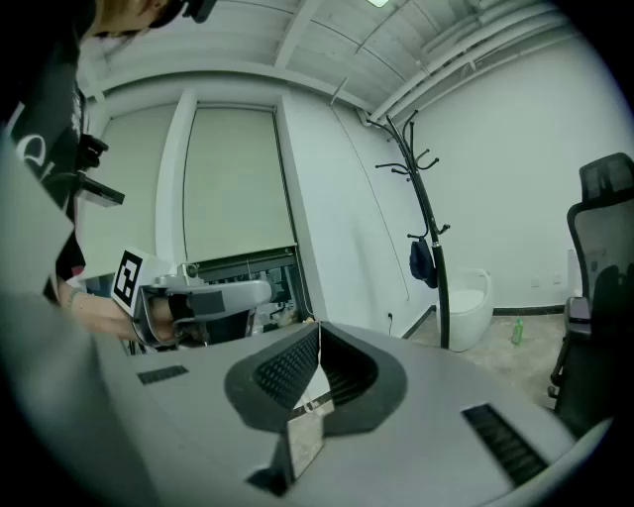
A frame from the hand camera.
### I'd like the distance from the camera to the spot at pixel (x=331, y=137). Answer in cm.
122.8 centimetres.

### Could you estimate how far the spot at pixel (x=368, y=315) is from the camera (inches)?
44.2 inches.

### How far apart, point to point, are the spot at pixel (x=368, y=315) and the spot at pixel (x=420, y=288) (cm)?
94.2 centimetres.

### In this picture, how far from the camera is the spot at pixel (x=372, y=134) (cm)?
161.7 centimetres.

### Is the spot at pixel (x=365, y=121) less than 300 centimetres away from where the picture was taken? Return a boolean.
True

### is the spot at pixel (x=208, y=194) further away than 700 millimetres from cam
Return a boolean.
True

